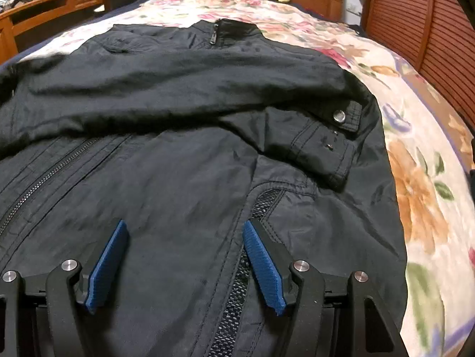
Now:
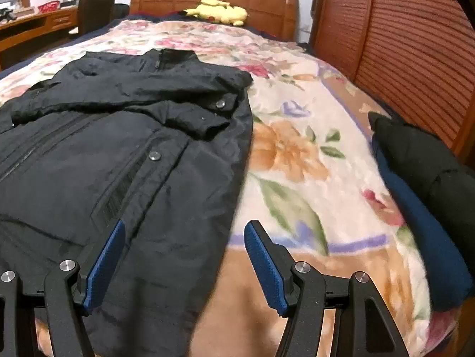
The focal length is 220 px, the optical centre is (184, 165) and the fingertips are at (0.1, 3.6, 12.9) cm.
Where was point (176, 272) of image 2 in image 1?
out of view
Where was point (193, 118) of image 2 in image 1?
[318, 147]
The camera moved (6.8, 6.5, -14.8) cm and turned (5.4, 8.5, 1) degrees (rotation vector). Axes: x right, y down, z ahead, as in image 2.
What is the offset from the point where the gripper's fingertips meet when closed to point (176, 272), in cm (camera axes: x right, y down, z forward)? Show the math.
In image 1: out of view, so can't triangulate
Depth by eye ≈ 14.4 cm
Right of the camera ≈ -0.6 cm
Down from the camera ≈ 7.7 cm
Offset = (right, down, depth) - fingertips = (-0.6, 7.7, 14.4) - (0.1, 3.6, 12.9) = (-0.7, 4.1, 1.5) cm
Between the fingers? no
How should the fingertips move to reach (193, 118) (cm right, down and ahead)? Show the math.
In image 1: (318, 147)
Lens distortion: too large to triangulate
Depth by eye ≈ 31.3 cm
Right of the camera = (x - centre x) × depth / focal length = (193 - 184) × 31.3 / 220 = 1.3 cm
Down from the camera = (y - centre y) × depth / focal length = (118 - 165) × 31.3 / 220 = -6.7 cm
Offset = (right, down, depth) - fingertips = (1.3, -6.7, 31.3) - (0.1, 3.6, 12.9) = (1.2, -10.3, 18.4) cm
Between the fingers? no
